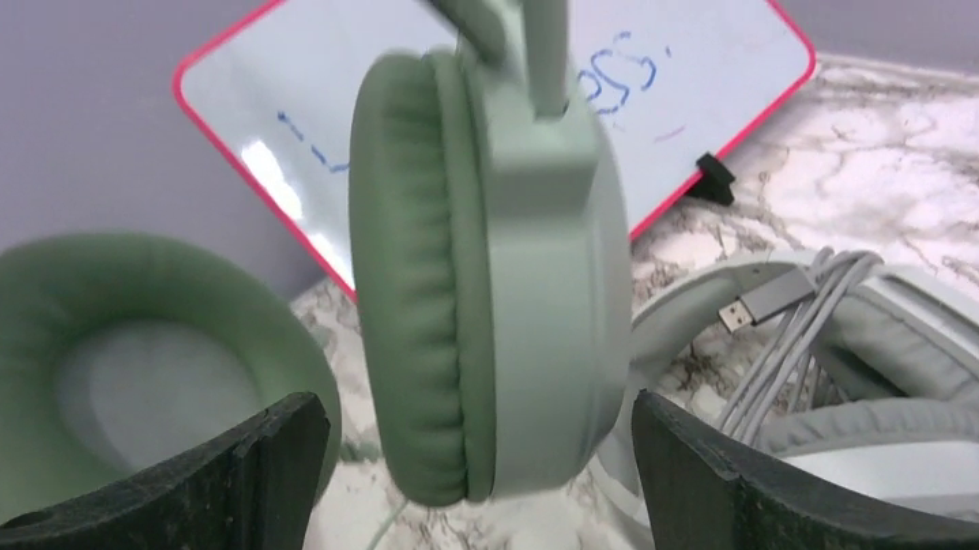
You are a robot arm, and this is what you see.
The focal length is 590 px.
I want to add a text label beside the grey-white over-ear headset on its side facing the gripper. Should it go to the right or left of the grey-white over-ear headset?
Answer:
left
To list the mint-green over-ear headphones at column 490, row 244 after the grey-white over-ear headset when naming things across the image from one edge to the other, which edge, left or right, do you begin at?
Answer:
right
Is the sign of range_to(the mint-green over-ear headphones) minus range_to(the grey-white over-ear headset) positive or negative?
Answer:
negative
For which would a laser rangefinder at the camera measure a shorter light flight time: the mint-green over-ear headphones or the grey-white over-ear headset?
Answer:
the mint-green over-ear headphones
